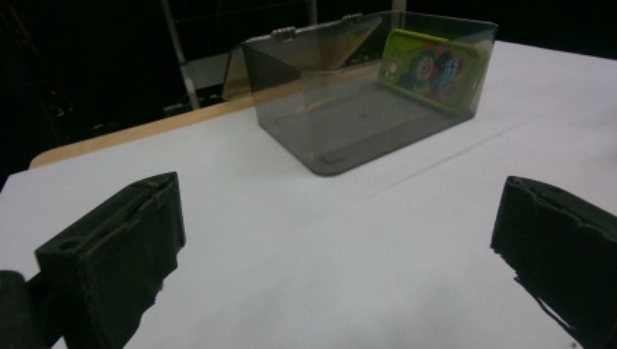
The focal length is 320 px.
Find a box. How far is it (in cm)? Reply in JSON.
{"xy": [367, 80], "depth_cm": 26.1}
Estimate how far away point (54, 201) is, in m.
0.302
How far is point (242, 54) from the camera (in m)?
0.367
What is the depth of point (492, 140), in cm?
32.7
